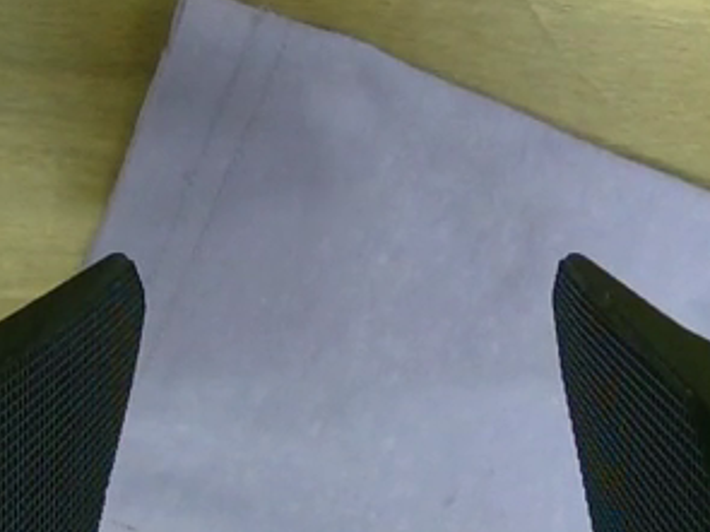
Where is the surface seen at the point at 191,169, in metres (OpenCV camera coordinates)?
(-0.033, -0.019, 0.189)

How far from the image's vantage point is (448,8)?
18.3 cm

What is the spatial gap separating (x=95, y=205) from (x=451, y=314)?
0.263 feet

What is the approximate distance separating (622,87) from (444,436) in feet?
0.297

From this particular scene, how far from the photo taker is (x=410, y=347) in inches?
8.46

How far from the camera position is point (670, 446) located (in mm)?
93

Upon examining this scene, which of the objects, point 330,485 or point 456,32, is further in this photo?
point 330,485

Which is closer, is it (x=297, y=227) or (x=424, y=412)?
(x=297, y=227)

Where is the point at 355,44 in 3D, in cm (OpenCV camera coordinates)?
(0.0, -4.4, 18.4)

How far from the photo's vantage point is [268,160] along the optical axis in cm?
19.1

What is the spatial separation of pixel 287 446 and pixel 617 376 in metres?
0.120

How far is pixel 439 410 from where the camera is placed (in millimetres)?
223

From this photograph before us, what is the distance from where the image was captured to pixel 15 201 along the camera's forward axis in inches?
7.38

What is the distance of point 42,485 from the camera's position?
112 millimetres

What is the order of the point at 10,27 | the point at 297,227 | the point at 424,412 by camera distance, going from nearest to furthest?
1. the point at 10,27
2. the point at 297,227
3. the point at 424,412

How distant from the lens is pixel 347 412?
8.63 inches

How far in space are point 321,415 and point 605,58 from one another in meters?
0.101

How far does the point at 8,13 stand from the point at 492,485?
15.2 centimetres

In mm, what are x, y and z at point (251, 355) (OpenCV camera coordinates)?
(-22, 19, 209)

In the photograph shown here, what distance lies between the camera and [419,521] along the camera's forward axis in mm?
235

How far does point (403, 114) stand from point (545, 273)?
0.051 m

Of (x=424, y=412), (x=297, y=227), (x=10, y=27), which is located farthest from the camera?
(x=424, y=412)
